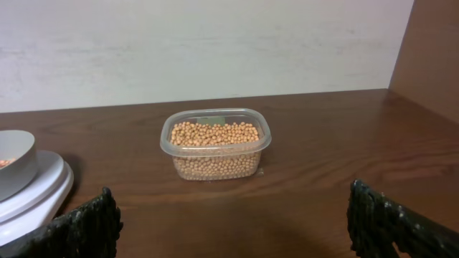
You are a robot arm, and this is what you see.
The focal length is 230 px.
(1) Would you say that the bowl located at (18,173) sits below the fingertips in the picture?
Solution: No.
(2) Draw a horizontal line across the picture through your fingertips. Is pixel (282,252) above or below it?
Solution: Below.
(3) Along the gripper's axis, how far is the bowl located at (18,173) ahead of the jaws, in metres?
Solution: 0.157 m.
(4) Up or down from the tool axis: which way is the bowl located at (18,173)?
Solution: Down.
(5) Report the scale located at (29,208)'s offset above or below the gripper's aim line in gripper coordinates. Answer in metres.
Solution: 0.137 m down.
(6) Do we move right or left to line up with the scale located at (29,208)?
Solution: Left.
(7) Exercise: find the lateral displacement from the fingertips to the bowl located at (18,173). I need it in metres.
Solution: 0.254 m to the left.
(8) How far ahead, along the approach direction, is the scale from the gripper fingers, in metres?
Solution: 0.143 m.
